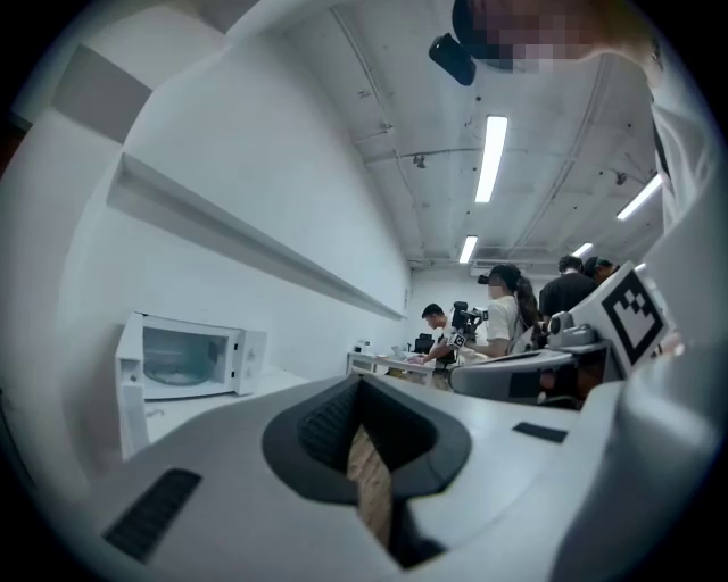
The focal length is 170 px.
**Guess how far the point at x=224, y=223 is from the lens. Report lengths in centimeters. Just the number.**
69.0

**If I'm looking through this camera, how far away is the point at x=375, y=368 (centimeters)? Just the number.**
269.8

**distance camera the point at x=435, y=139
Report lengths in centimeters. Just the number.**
149.1

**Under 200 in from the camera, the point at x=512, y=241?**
yes

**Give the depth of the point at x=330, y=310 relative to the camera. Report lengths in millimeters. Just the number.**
1610

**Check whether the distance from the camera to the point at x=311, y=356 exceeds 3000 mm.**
no

